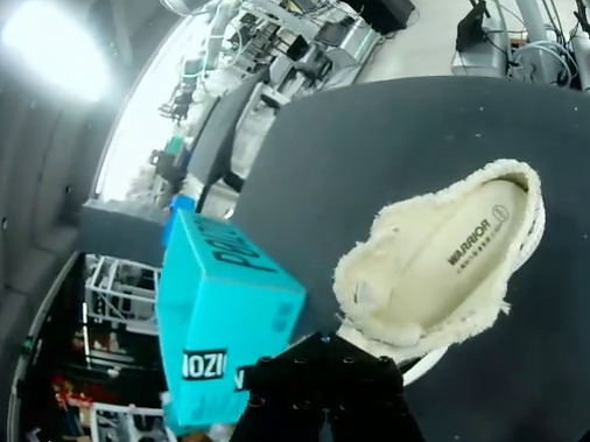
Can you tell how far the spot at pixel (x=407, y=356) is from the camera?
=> 5.1 inches
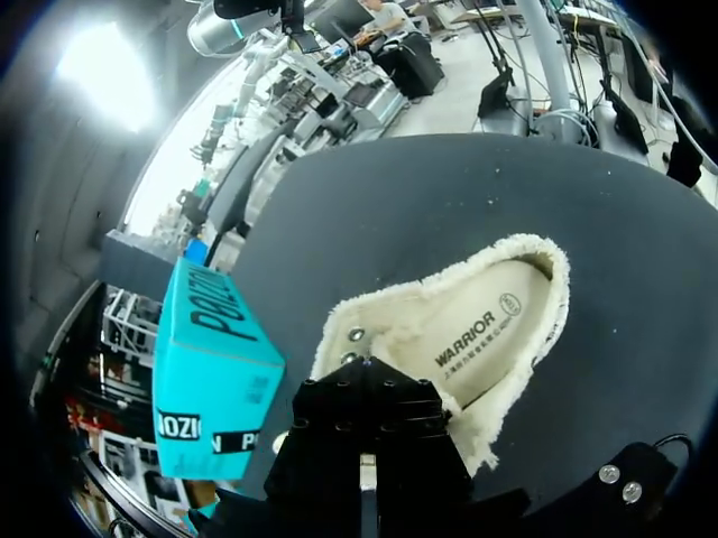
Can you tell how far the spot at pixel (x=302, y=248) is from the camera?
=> 14.3 inches
